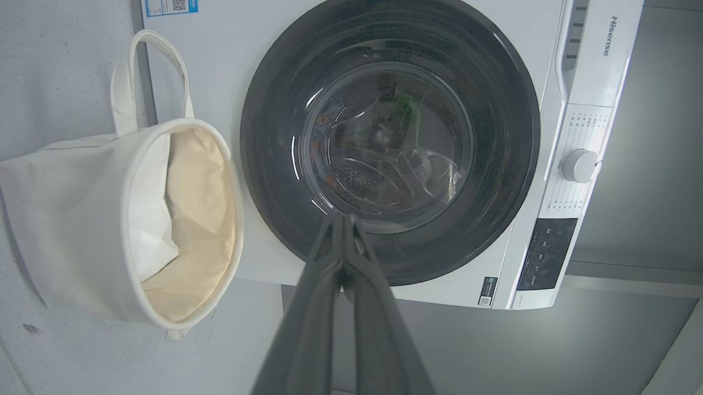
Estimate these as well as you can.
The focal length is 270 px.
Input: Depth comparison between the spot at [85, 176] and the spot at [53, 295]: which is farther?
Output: spot at [53, 295]
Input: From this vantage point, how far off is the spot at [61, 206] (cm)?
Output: 26.5
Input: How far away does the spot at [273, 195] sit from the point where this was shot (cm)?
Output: 47.8
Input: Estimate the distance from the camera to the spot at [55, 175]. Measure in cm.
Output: 26.2
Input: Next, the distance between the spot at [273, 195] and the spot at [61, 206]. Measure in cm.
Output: 26.8
